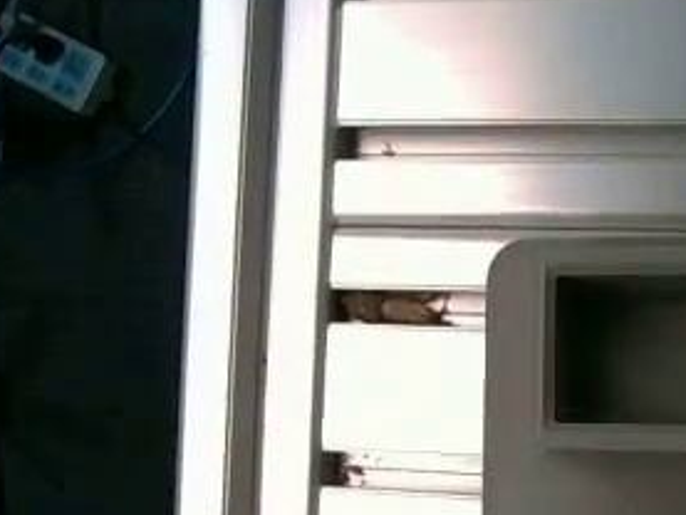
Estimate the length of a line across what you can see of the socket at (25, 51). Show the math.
Real span ≈ 8.0 cm
Edge pixels: (12, 77), (41, 22)
Span in the image = √((41 - 12)² + (77 - 22)²) = 62 px
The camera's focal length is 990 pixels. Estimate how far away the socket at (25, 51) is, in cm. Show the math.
Depth = focal length × real span / span in the image = 990 × 8.0 / 62 = 127.7 cm
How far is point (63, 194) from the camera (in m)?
1.243
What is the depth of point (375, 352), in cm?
23.7
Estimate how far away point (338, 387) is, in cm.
23.9
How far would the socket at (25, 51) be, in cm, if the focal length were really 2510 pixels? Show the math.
Depth = focal length × real span / span in the image = 2510 × 8.0 / 62 = 323.9 cm
